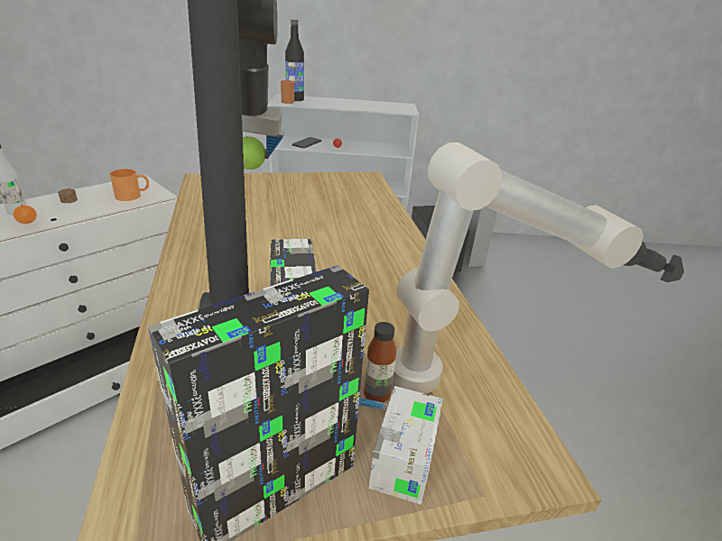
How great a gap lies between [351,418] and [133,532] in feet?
0.93

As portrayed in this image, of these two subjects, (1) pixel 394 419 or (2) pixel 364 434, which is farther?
(2) pixel 364 434

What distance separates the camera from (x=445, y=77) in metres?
2.60

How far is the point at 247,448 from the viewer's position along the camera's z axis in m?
0.49

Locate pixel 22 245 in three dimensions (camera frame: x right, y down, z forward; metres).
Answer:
(-1.041, -0.076, 1.449)

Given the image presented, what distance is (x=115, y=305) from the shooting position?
1751 millimetres

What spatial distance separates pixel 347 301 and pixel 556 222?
34.2 centimetres

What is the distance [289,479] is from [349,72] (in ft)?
7.96

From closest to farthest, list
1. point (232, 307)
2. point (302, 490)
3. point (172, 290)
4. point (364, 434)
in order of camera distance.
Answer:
point (232, 307)
point (302, 490)
point (364, 434)
point (172, 290)

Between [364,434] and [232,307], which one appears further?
[364,434]

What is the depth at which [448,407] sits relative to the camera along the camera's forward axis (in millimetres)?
747

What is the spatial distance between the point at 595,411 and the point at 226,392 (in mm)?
1769

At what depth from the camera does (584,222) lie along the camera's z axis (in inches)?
25.74

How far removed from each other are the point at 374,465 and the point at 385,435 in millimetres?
38

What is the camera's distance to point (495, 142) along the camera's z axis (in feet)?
9.13

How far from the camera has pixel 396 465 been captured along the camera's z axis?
57.8 centimetres

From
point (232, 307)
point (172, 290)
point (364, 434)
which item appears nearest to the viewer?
point (232, 307)

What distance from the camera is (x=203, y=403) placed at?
0.42m

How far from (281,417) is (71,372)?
5.441 feet

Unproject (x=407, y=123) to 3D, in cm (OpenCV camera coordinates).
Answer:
(21.0, -66.1, 212.5)

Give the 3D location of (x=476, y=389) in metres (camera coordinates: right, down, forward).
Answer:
(0.191, 0.199, 0.783)

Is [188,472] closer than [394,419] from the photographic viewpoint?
Yes

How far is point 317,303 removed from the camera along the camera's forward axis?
461 millimetres
